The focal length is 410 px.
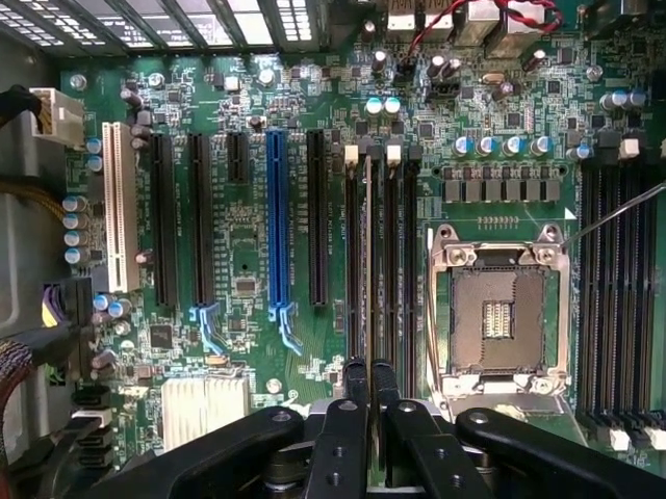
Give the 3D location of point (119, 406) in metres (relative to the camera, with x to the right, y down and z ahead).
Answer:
(-0.119, 0.085, 0.226)

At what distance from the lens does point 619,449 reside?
0.205 meters

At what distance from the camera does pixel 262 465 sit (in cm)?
9.5

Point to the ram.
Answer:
(367, 260)

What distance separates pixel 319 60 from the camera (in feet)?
0.699

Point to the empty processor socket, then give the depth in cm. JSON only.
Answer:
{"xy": [501, 318], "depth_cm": 21.8}

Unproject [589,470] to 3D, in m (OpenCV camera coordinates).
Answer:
(0.051, 0.043, 0.080)

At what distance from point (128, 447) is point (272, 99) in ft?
0.682

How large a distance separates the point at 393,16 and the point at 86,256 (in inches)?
7.86

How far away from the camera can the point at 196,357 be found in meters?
0.224

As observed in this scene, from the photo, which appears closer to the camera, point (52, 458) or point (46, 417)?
point (52, 458)

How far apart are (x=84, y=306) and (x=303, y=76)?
167 millimetres

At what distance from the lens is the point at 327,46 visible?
209mm

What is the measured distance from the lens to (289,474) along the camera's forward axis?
9.7 cm

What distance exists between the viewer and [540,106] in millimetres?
212

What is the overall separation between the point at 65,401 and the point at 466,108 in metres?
0.266

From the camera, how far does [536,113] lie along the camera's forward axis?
0.698ft
